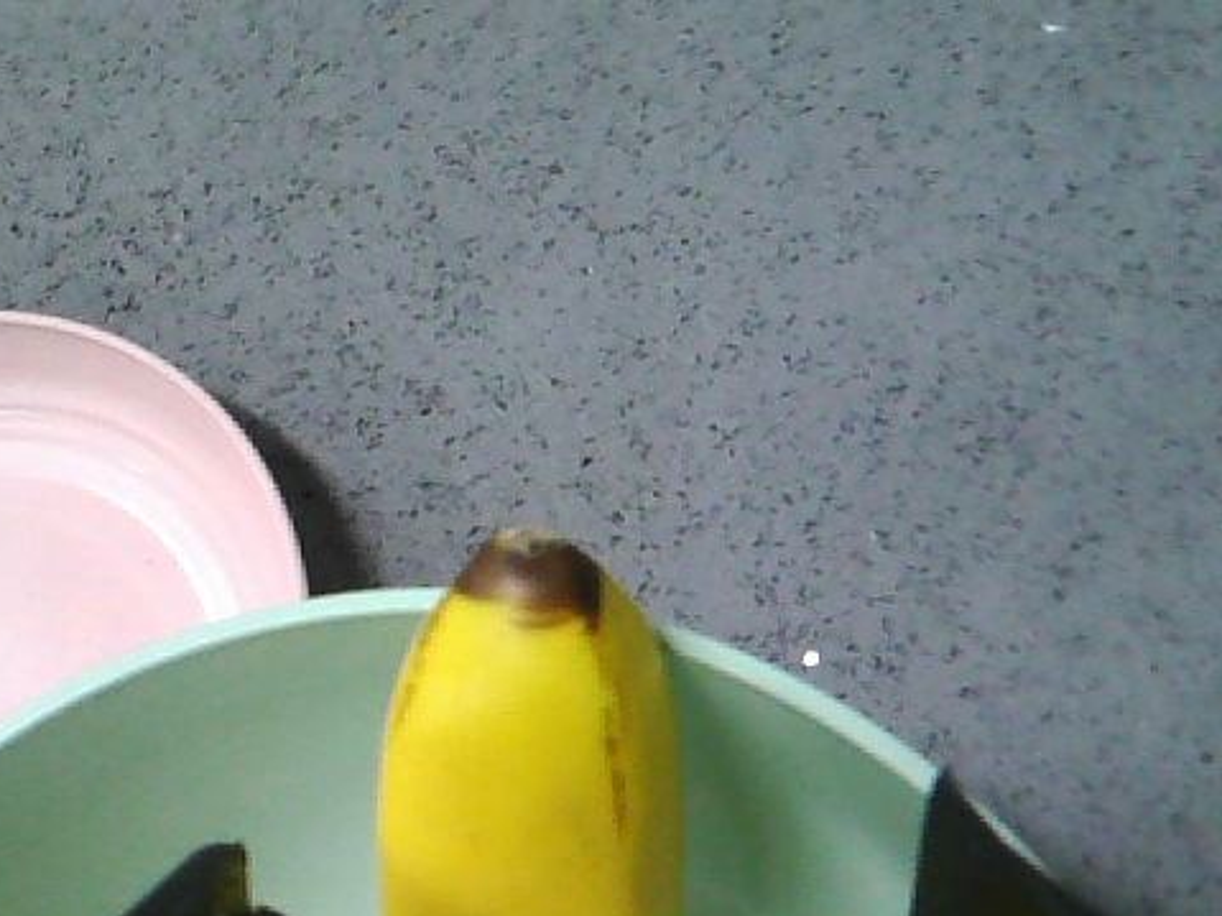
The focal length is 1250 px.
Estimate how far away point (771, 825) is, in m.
0.18
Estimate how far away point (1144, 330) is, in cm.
27.7
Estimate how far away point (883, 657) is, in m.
0.26
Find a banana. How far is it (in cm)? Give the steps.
Location: (529, 779)
Edge pixels: (381, 876), (679, 876)
Span in the image = 679 - 381 = 298 px
True span ≈ 3.6 cm
Depth = focal length × true span / span in the image = 1250 × 3.6 / 298 = 15.1 cm
